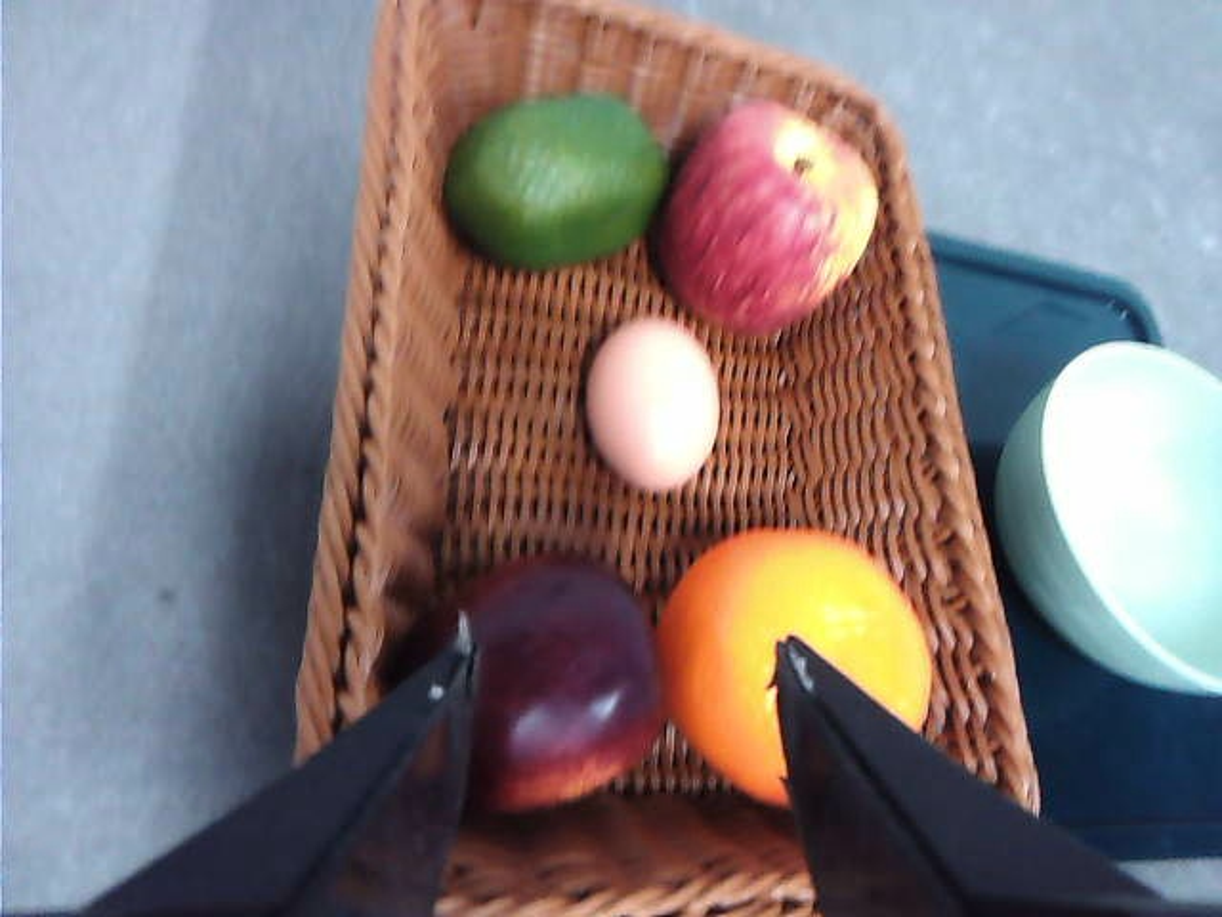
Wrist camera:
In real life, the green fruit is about 8 centimetres long.
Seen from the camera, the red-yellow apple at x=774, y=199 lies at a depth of 28 centimetres.
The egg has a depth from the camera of 27 centimetres.
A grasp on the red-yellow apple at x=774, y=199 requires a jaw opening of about 7 centimetres.
